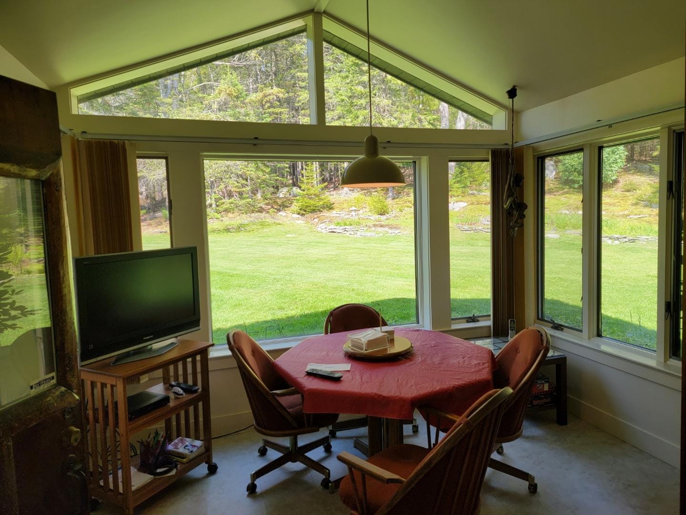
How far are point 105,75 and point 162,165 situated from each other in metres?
0.73

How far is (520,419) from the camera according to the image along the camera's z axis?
2.52 m

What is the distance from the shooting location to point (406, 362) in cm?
264

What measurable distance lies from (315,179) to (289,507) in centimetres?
260

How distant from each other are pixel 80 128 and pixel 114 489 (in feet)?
7.76

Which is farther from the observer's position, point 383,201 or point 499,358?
point 383,201

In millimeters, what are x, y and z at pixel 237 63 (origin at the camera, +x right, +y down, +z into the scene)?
(-860, -1578, 3525)

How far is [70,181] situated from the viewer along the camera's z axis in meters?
2.96

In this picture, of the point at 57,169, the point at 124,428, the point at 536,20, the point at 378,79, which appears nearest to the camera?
the point at 57,169

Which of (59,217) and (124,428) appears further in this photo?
(124,428)

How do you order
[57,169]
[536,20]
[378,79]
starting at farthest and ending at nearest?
[378,79]
[536,20]
[57,169]

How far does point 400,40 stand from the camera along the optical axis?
3.68 m

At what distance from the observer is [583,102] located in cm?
341

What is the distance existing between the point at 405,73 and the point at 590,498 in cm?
355

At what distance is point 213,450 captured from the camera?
3217mm

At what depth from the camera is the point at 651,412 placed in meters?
2.99

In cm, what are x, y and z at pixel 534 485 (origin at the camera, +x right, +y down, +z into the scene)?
(117, 139, 263)

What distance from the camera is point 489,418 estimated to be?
5.60ft

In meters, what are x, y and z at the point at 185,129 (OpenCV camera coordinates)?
(-1.21, -0.98, 3.32)

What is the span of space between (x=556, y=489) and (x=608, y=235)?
1.97 meters

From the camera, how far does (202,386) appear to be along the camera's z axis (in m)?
2.88

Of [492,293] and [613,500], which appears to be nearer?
[613,500]

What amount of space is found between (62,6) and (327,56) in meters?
2.07
